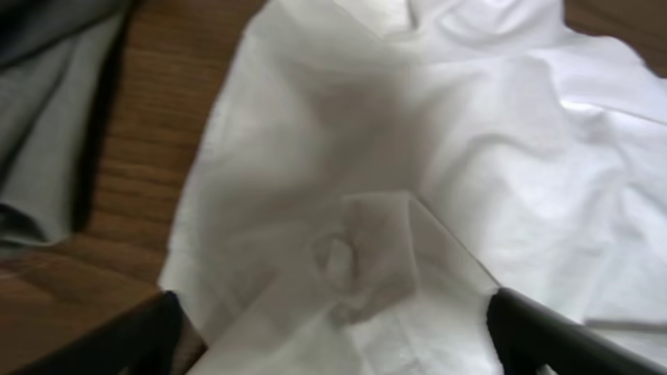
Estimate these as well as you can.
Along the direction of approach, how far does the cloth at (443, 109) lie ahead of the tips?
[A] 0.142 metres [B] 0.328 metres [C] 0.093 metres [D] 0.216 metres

A

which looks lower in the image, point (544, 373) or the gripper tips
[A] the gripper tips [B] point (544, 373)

B

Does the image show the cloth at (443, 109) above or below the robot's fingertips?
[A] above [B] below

A

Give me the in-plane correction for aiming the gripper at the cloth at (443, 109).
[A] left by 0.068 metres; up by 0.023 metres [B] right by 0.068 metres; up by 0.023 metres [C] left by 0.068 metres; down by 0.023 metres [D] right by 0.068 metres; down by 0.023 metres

B

